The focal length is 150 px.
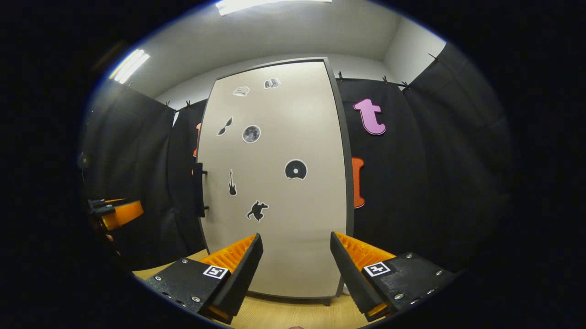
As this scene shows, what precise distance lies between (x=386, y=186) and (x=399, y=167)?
0.495 feet

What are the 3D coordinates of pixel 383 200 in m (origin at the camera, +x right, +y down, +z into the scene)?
(0.478, 0.197, 0.660)

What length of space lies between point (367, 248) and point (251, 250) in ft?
0.34

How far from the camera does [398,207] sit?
64.8cm

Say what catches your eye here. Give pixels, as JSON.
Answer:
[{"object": "wooden table", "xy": [293, 315]}]

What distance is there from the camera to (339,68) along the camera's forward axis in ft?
3.61

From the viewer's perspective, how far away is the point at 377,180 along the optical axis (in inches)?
26.59

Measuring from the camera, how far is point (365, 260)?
0.08 m

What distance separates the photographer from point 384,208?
0.65 metres

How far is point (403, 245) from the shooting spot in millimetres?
621

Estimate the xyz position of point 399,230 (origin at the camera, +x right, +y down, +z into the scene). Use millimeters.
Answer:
(631, 419, 632)

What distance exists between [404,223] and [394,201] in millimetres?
204

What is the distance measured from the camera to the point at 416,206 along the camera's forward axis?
25.17 inches

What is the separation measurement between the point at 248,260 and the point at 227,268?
0.085ft

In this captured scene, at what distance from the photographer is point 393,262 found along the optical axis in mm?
61
